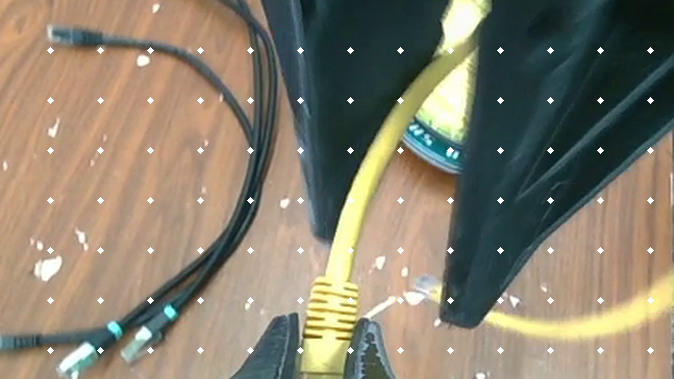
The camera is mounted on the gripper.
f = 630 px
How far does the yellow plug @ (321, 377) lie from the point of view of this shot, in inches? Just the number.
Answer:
5.3
